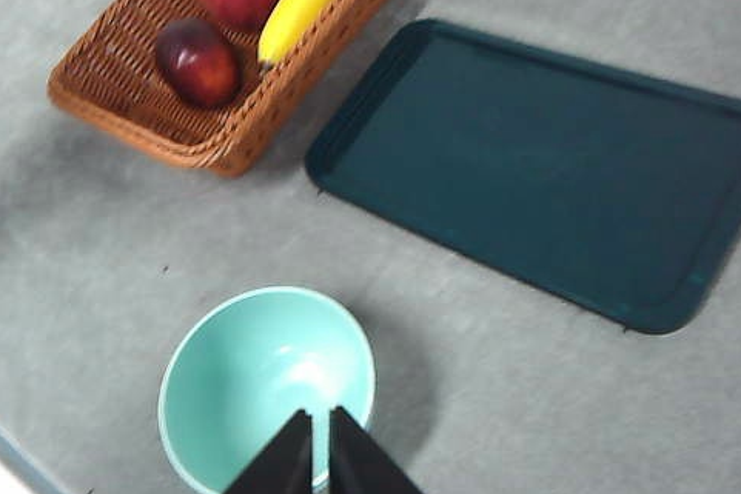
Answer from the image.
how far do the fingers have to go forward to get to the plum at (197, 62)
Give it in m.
0.414 m
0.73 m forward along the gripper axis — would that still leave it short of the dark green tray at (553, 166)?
no
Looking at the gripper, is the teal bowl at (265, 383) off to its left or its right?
left
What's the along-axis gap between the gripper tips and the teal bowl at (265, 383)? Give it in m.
0.262 m
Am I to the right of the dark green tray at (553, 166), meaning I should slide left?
no
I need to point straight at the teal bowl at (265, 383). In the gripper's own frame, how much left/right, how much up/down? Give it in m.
left 0.032 m and down 0.148 m
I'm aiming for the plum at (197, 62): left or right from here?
left
